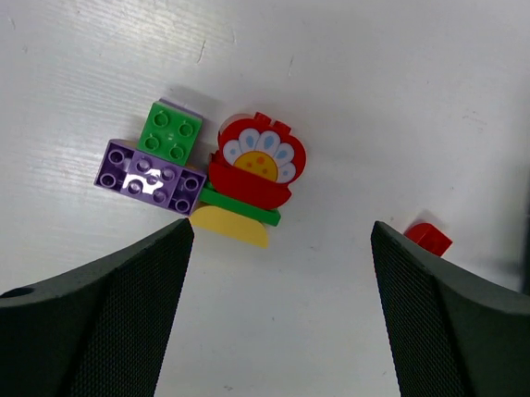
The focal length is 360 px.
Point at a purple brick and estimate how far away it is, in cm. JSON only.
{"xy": [144, 178], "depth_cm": 23.2}
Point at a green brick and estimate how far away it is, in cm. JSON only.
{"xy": [169, 134], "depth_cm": 22.8}
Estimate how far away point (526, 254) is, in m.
0.383
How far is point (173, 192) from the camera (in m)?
0.239
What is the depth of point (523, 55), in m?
0.313
